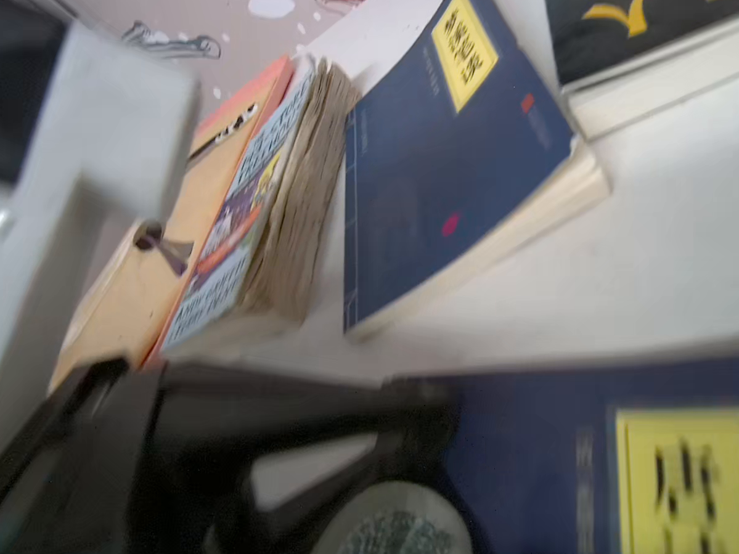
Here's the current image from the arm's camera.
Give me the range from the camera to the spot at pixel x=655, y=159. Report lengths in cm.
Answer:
approximately 11.6 centimetres
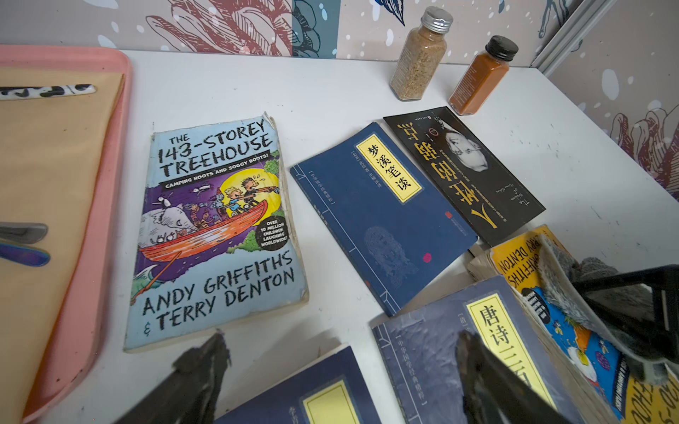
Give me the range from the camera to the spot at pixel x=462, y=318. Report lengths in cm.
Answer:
approximately 20.8 centimetres
